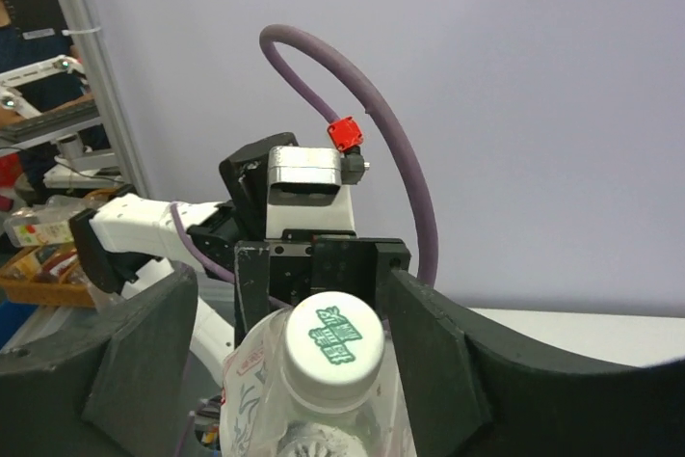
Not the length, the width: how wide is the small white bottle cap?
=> 2.7 centimeters.
